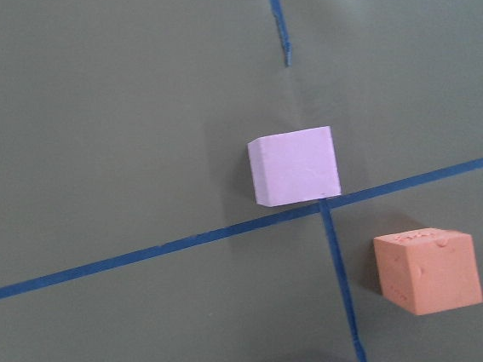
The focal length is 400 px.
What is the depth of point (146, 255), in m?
0.369
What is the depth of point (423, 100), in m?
0.401
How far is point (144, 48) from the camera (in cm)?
38.1
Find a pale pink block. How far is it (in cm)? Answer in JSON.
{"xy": [427, 266], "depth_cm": 32.1}
